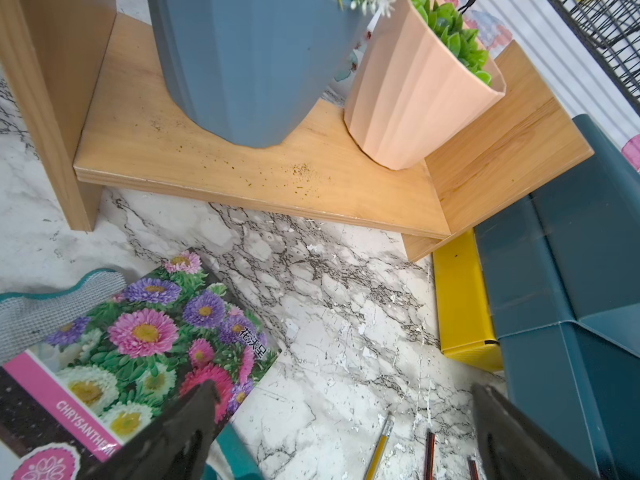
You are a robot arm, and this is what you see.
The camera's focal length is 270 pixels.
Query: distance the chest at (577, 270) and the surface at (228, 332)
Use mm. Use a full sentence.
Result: Measured point to point, the chest at (577, 270) and the surface at (228, 332) are 301 millimeters apart.
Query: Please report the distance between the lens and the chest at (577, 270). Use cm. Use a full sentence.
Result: Measured from the camera, the chest at (577, 270) is 21.9 centimeters away.
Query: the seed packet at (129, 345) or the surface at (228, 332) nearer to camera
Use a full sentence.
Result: Of the seed packet at (129, 345) and the surface at (228, 332), the lower depth value goes to the seed packet at (129, 345).
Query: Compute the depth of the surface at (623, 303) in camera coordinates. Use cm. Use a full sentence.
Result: The surface at (623, 303) has a depth from the camera of 18.3 centimeters.
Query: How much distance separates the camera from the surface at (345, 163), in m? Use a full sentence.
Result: Along the camera's viewing axis, the surface at (345, 163) is 0.278 meters out.
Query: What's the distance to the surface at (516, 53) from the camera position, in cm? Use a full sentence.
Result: Measured from the camera, the surface at (516, 53) is 27.0 centimeters away.
